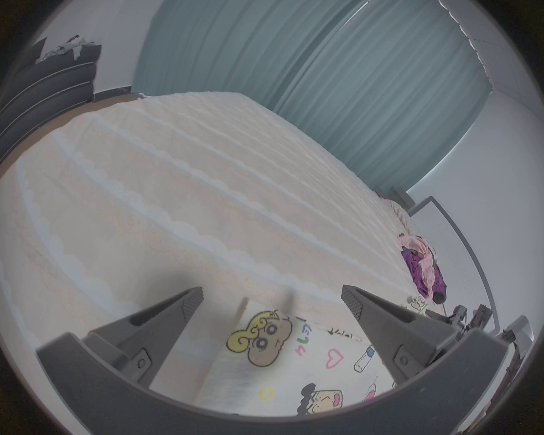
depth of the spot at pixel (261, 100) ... 1037 mm
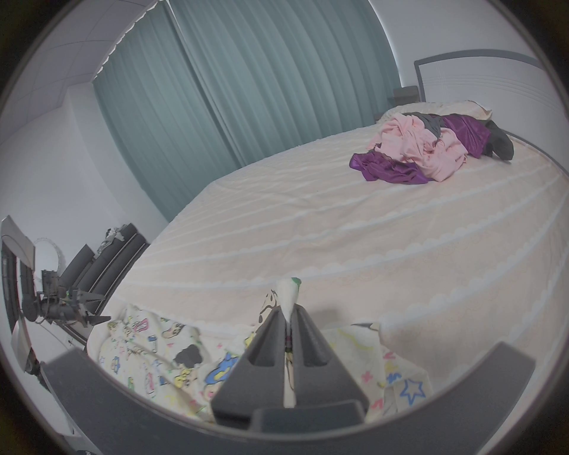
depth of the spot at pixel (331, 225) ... 263 mm
